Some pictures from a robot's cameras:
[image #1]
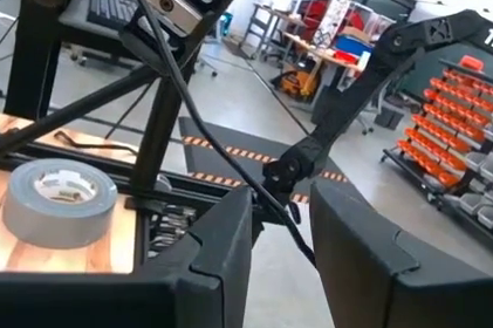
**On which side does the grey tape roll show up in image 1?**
left

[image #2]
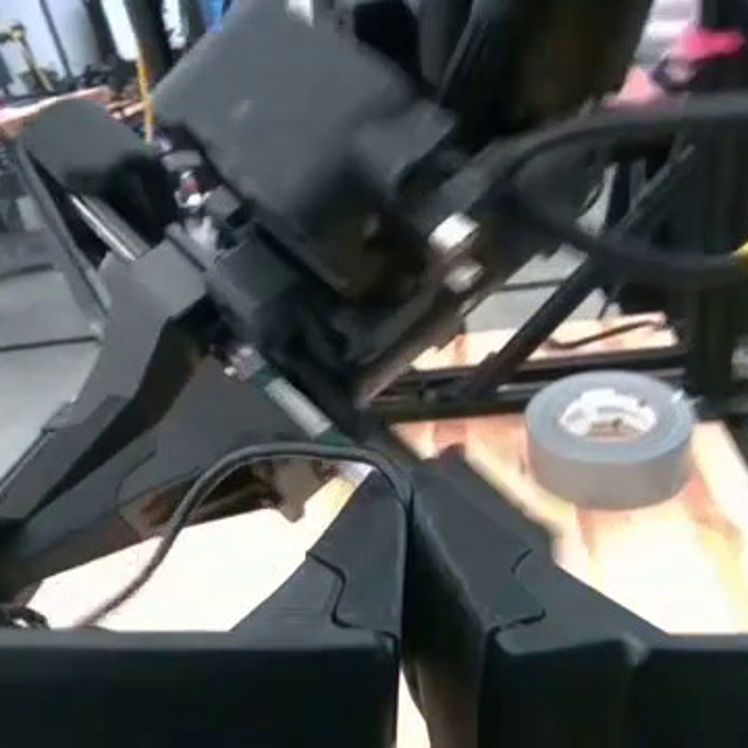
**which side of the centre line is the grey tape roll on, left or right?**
right

